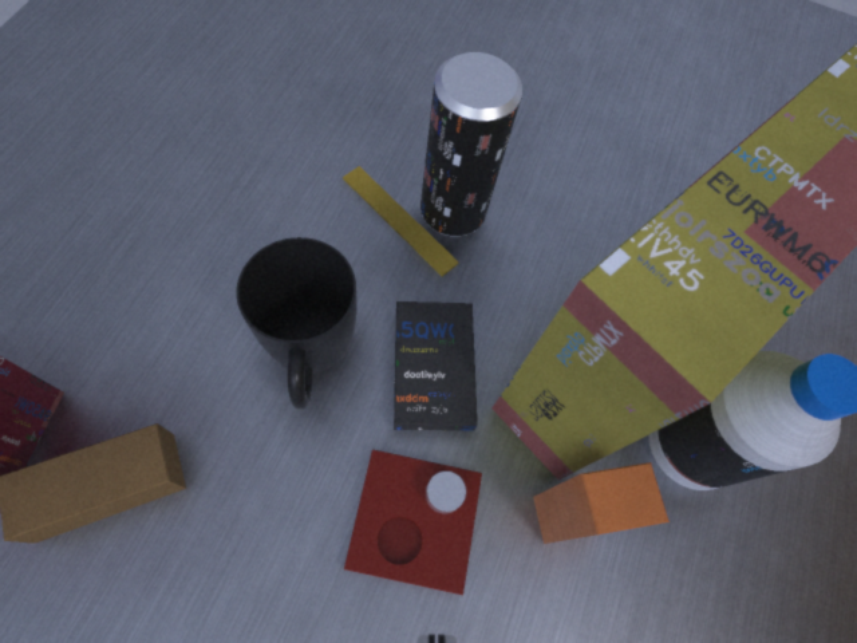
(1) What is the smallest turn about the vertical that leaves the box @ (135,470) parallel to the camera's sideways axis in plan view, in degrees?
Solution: about 22 degrees
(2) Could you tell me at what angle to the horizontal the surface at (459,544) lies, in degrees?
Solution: about 0 degrees
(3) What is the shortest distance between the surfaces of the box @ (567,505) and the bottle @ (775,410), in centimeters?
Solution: about 5.3 cm
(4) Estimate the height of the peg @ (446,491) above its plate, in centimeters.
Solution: about 1.4 cm
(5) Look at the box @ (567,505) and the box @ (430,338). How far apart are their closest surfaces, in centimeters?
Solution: about 5.7 cm
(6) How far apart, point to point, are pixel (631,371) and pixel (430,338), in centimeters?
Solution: about 18.3 cm
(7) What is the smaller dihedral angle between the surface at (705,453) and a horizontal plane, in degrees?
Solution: about 90 degrees
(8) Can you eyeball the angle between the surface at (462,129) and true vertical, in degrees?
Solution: about 0 degrees
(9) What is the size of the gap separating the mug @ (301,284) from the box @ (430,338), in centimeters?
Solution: about 2.8 cm
